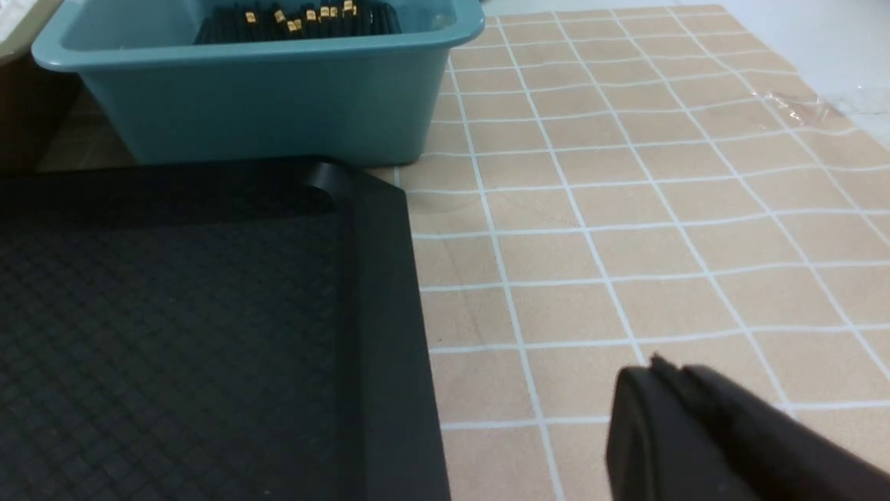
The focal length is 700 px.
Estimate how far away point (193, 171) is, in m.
0.40
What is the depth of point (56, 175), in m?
0.40
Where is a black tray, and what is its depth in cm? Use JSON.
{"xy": [129, 330], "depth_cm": 31.1}
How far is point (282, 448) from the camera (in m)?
0.26
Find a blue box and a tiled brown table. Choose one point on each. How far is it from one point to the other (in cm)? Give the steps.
Blue box: at (255, 105), depth: about 37.2 cm
Tiled brown table: at (633, 214), depth: about 38.0 cm
Gap across the image: about 21.0 cm
Depth gap = 38.0 - 37.2 = 0.8 cm
Straight-line distance = sqrt(gap across the image^2 + depth gap^2) = sqrt(21.0^2 + 0.8^2) = 21.0 cm
